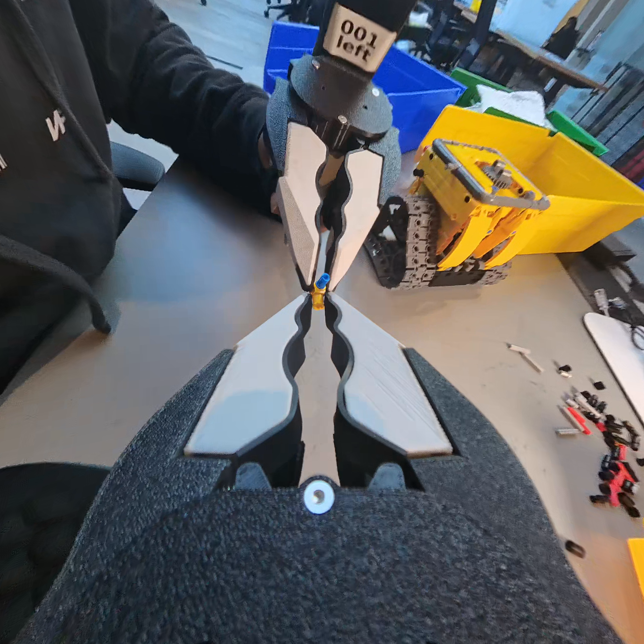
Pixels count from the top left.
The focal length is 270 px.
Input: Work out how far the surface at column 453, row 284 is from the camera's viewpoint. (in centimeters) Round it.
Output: 30
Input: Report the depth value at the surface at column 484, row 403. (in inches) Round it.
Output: 10
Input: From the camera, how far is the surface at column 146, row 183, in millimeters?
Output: 384
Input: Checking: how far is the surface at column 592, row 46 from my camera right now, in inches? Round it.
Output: 160
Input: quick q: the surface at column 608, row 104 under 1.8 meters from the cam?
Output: nope
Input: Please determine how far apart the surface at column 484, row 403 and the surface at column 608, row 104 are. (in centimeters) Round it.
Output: 612
